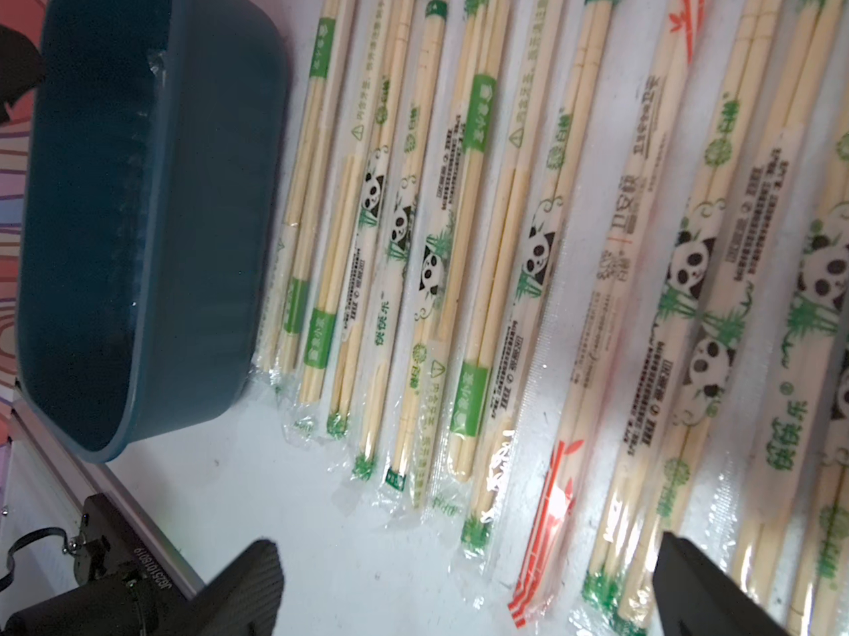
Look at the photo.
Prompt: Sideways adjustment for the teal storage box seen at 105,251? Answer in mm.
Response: left 260 mm

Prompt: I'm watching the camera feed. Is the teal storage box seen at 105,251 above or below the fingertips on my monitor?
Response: above

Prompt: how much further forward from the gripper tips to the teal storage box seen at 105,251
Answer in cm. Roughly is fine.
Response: 23 cm

